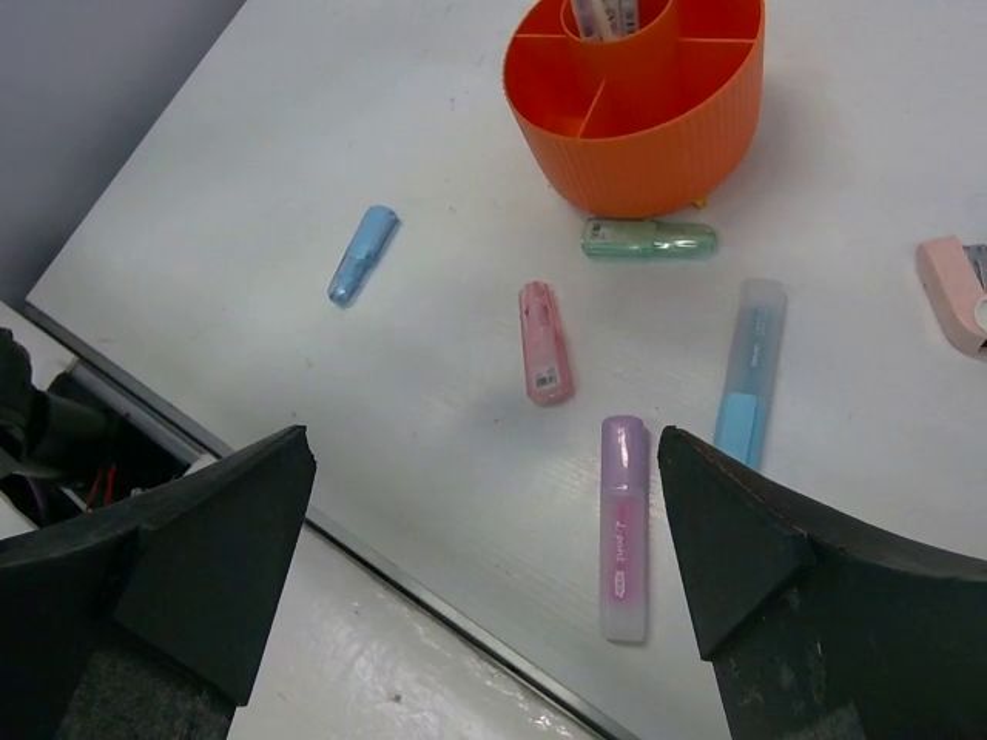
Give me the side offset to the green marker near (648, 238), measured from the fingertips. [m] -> 0.094 metres right
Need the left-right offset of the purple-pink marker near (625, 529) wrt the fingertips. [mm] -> 68 millimetres right
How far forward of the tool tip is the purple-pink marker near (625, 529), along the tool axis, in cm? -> 5.9 centimetres
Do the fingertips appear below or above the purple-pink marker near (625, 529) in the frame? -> Above
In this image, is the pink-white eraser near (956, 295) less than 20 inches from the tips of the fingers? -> Yes
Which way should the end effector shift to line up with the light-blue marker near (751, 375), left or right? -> Right
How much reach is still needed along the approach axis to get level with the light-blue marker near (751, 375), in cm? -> 12.7 centimetres
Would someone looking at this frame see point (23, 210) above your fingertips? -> Yes
